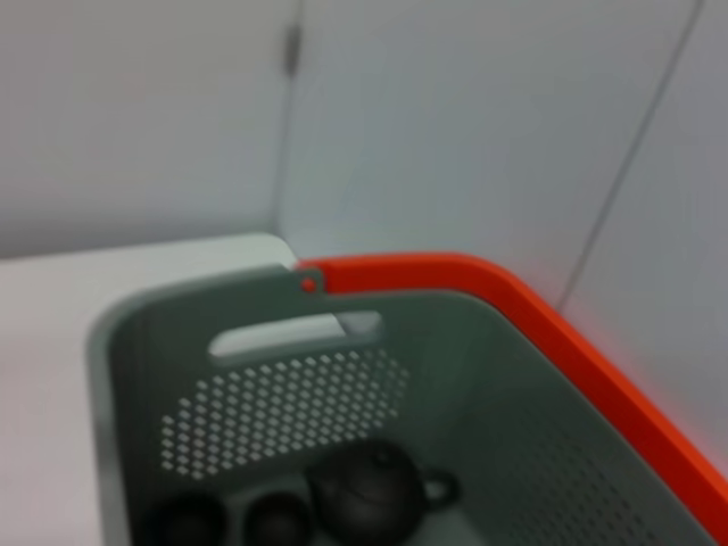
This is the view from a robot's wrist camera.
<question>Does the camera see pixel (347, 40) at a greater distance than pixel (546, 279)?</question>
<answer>Yes</answer>
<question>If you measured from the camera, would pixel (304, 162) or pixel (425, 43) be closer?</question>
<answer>Pixel (425, 43), it seems.</answer>
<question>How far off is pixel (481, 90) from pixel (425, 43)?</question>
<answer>I get 71 millimetres.</answer>
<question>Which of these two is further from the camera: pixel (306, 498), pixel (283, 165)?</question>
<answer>That's pixel (283, 165).</answer>
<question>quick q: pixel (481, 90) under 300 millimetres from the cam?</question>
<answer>No</answer>
